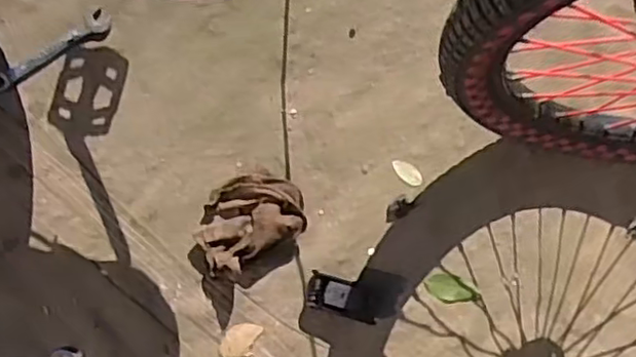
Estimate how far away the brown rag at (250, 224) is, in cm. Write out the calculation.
Endpoints: (200, 250), (297, 186)
True span ≈ 12.8 cm
Span in pixels = √((297 - 200)² + (250 - 186)²) = 116 px
Focal length ≈ 670 px
Distance = focal length · true span / span in pixels = 670 · 12.8 / 116 = 73.9 cm
